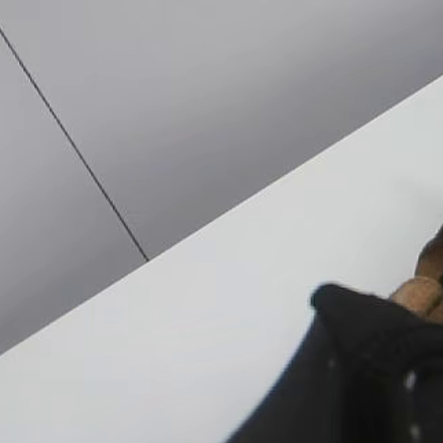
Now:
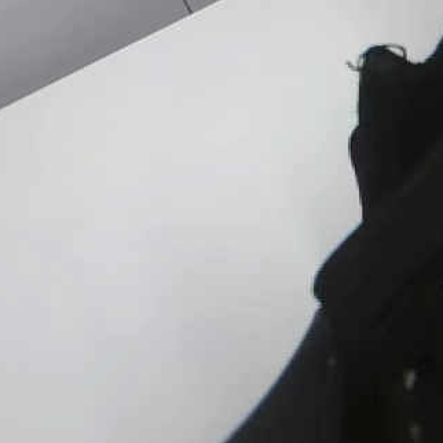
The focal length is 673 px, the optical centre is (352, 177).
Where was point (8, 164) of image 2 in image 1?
out of view
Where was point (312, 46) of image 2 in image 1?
[259, 291]
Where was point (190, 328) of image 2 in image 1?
out of view
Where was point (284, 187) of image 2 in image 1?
out of view
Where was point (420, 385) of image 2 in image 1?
on the gripper
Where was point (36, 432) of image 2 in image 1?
out of view
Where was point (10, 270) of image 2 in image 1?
out of view
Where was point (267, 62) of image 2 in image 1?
[217, 311]
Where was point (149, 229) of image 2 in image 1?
out of view
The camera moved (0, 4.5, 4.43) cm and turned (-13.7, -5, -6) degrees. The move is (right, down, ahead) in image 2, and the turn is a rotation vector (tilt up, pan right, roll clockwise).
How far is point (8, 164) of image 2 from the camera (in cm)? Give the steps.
Match in image 1: out of view, so can't triangulate
Estimated depth ~ 44.3 cm
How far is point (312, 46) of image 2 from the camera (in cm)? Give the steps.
Match in image 1: (259, 291)
Lens distortion: small
Corrected for the turn = (259, 291) rotated by (13.7, 5, 6) degrees = (316, 122)
Shift in y = 122 - 46 = 76 px
Pixels from centre = 122 - 177 = -55 px
Depth = (focal length * move down - pixels from centre * move ahead) / shift = (673 * 4.5 - (-55) * 4.43) / 76 = (3028.5 - (-243.65)) / 76 = 3272.15 / 76 = 43.1 cm
